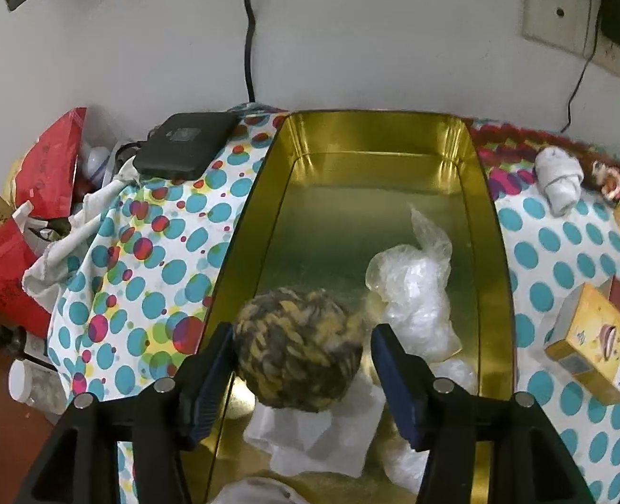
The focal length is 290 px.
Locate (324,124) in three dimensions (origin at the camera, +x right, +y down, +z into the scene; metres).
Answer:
(0.012, -0.108, 0.231)

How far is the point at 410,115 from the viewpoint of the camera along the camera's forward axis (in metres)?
0.207

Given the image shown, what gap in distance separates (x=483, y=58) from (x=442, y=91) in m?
0.065

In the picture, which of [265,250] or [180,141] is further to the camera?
[180,141]

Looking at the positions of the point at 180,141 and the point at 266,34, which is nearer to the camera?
the point at 266,34

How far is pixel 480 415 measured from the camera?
0.064m

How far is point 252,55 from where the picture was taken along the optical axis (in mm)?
264

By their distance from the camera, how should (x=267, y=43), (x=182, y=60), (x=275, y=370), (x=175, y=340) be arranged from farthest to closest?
(x=182, y=60) → (x=267, y=43) → (x=175, y=340) → (x=275, y=370)

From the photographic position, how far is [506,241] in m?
0.192

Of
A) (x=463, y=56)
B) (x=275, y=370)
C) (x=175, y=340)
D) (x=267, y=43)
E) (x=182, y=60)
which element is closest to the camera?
(x=275, y=370)

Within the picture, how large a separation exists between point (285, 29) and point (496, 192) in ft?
0.845

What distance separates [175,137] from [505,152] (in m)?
0.366

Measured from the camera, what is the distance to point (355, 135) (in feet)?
0.778

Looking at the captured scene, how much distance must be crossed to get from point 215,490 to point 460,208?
26.8 centimetres

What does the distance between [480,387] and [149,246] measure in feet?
0.937

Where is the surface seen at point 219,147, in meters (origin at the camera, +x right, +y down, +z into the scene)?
(-0.099, -0.115, 0.297)

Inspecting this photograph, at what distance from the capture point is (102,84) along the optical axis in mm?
290

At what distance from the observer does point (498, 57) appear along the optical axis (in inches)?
8.02

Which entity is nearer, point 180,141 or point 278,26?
point 278,26

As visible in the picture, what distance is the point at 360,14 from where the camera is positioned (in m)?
0.208

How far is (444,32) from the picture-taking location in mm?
202

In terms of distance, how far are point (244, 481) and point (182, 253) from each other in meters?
0.187

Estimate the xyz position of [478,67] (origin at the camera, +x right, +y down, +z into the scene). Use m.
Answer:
(0.178, -0.192, 0.223)
